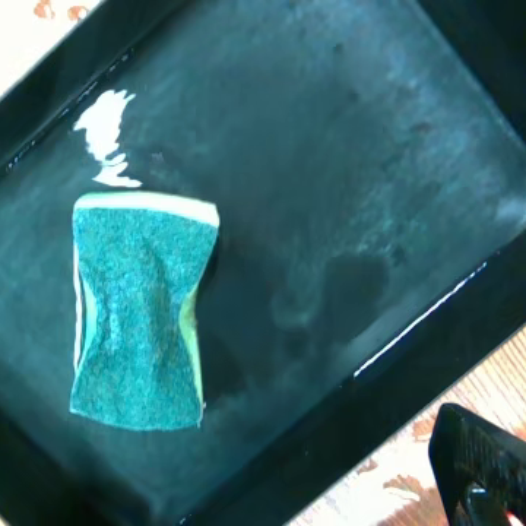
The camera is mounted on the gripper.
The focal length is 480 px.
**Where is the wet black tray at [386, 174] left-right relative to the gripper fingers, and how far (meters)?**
right 0.083 m

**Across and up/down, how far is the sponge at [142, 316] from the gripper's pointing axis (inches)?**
left 0.8 in; down 0.9 in

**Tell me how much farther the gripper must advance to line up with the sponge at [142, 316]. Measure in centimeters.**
7.9 cm

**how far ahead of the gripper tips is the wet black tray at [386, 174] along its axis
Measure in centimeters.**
13.2 cm

